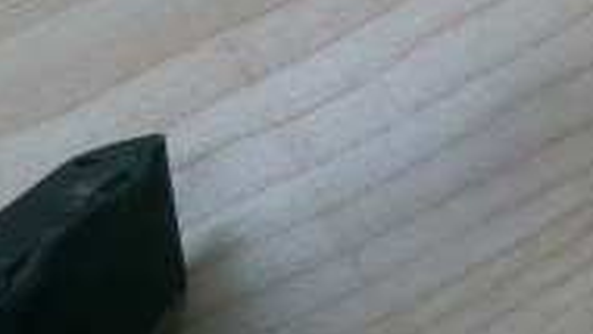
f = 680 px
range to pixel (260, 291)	3.9 inches.
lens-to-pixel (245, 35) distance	4.7 inches.
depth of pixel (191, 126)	4.4 inches.
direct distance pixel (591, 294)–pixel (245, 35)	2.8 inches.
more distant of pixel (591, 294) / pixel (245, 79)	Pixel (245, 79).
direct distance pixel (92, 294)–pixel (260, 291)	1.1 inches.
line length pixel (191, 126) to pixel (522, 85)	2.1 inches.
